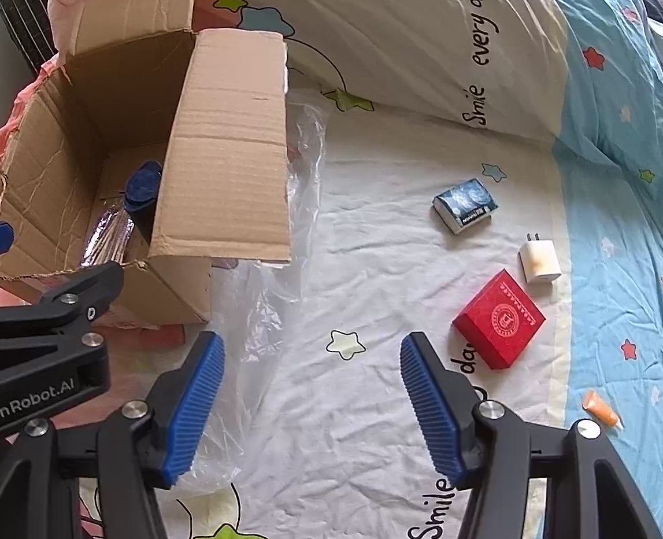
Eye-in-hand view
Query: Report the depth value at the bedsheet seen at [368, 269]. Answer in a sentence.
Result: I'd estimate 0.35 metres.
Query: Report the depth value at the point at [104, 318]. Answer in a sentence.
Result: I'd estimate 0.25 metres.
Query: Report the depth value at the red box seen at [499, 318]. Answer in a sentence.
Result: I'd estimate 0.30 metres.
